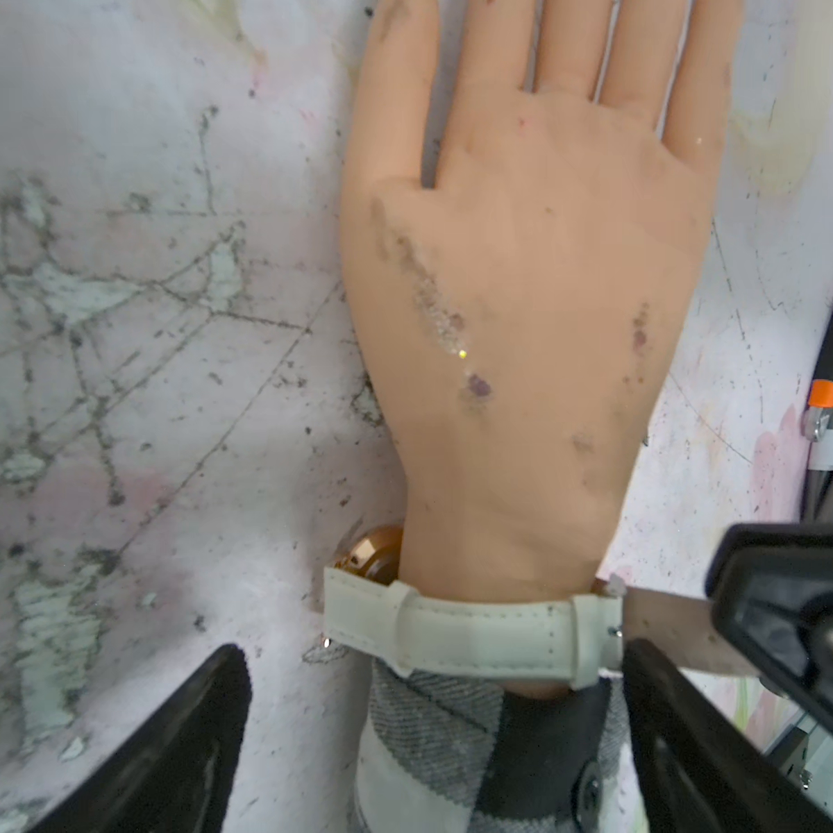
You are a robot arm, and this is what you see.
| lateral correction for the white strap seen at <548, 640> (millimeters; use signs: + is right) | 22 |
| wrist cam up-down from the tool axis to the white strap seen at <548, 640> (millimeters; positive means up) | 8 |
